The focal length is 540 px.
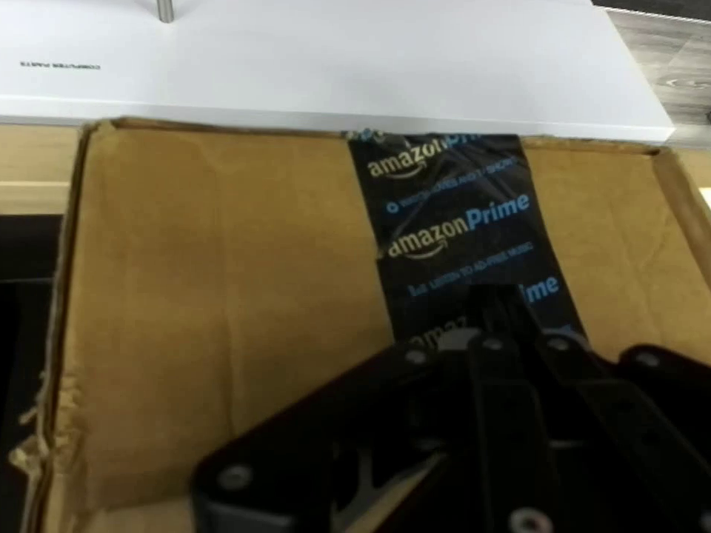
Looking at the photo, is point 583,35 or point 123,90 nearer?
point 123,90

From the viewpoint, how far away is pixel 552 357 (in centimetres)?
12.1

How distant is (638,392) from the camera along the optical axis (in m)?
0.10

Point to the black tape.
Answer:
[459, 215]

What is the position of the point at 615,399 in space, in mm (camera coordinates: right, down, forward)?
(47, 24, 96)

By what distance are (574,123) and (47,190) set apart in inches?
11.94

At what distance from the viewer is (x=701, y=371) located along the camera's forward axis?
4.35 inches

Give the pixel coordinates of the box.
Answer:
[273, 258]

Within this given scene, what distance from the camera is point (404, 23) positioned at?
0.38 m

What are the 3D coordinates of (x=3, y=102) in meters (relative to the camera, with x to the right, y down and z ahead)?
(-0.171, -0.080, 0.279)

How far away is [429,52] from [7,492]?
12.87 inches

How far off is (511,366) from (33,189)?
238mm

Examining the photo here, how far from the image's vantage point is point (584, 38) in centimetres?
40.9

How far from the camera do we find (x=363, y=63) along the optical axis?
34.3 centimetres

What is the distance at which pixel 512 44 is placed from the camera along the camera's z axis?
38.5cm

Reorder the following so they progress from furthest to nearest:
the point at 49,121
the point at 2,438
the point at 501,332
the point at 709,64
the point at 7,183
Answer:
the point at 709,64 → the point at 49,121 → the point at 7,183 → the point at 2,438 → the point at 501,332

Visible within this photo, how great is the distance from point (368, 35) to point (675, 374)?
0.31 metres

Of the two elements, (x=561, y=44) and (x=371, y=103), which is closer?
(x=371, y=103)

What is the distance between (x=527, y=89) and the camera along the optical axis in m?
0.36
